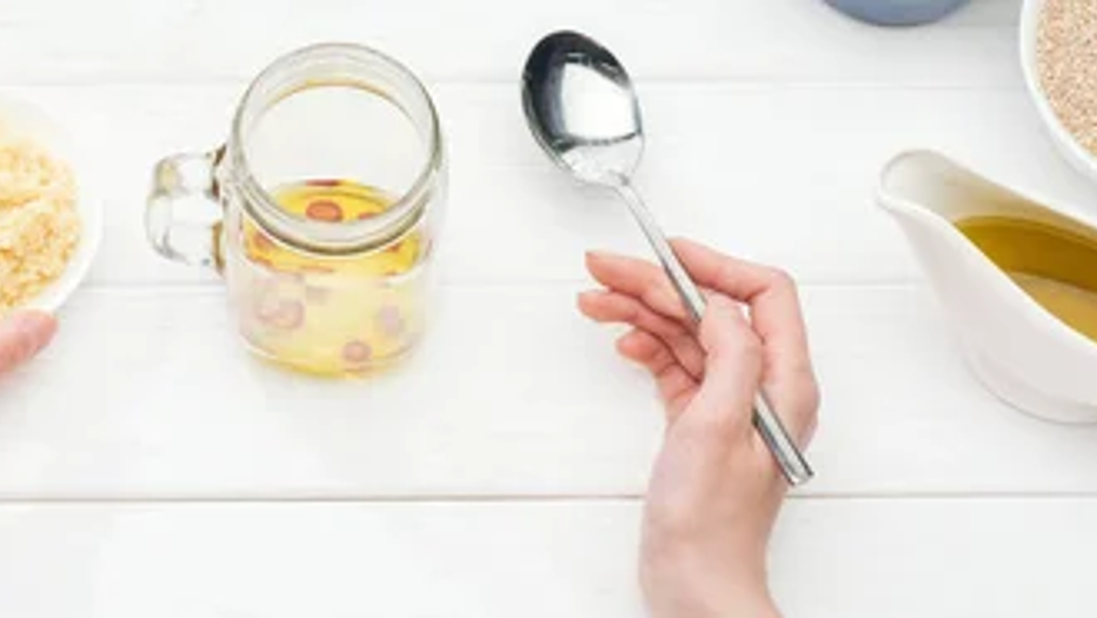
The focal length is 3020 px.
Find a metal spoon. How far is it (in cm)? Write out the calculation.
Position in the image: (609, 157)
Edges: (543, 38), (799, 483)
Size in pixels = sqrt((799 - 543)**2 + (483 - 38)**2) = 513 px
True size ~ 20.1 cm
Depth = focal length * true size / size in pixels = 3020 * 20.1 / 513 = 118.3 cm
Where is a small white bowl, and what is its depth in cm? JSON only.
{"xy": [54, 290], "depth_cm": 114.7}
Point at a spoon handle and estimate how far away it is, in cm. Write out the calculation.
Position in the image: (696, 310)
Edges: (623, 184), (802, 483)
Size in pixels = sqrt((802 - 623)**2 + (483 - 184)**2) = 348 px
True size ~ 12.5 cm
Depth = focal length * true size / size in pixels = 3020 * 12.5 / 348 = 108.5 cm
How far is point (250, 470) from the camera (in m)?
1.150
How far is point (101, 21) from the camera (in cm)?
122.2
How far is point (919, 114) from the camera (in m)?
1.205
